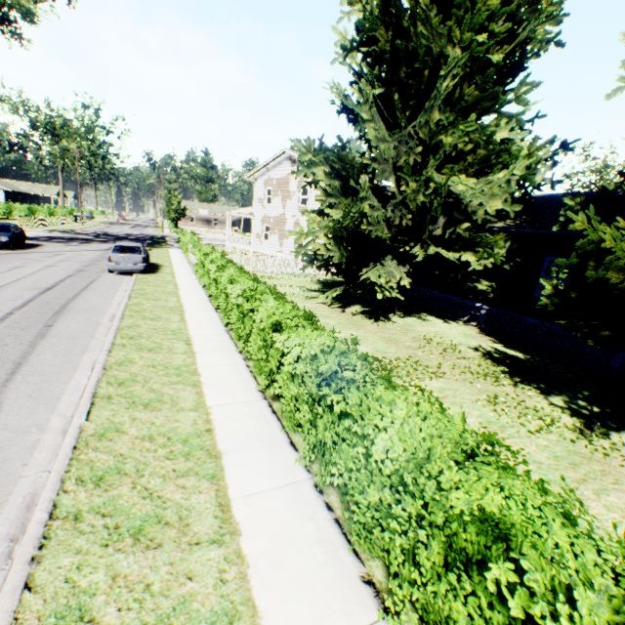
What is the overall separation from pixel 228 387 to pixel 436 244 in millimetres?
9995

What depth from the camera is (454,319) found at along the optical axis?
15.6 metres

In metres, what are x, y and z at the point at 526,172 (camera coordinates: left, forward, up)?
(-6.81, 9.92, 4.45)

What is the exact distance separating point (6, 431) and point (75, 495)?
2.21m

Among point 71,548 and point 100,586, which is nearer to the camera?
point 100,586

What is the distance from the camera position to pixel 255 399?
6.34 m

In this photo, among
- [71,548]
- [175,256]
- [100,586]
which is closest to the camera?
[100,586]

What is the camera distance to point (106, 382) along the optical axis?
6.36 metres

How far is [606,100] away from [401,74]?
7.80 meters

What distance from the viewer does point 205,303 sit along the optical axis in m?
13.1

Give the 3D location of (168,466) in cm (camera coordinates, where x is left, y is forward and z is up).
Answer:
(204, 442, -218)

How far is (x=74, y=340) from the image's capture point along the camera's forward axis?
27.5 ft

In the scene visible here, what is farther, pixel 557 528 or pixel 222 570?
pixel 222 570

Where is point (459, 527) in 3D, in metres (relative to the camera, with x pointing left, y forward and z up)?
(-1.13, 2.39, -1.65)

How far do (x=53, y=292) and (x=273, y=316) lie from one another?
11477 mm

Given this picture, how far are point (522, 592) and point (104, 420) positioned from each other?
228 inches

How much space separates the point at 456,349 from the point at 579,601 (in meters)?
10.2

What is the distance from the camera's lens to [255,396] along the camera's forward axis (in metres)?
6.45

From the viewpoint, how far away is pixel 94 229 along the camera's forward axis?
151 ft

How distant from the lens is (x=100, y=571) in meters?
3.05

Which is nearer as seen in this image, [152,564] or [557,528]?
[557,528]

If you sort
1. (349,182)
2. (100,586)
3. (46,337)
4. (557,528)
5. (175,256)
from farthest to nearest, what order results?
1. (175,256)
2. (349,182)
3. (46,337)
4. (100,586)
5. (557,528)

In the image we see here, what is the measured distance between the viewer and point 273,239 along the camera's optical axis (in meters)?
30.8
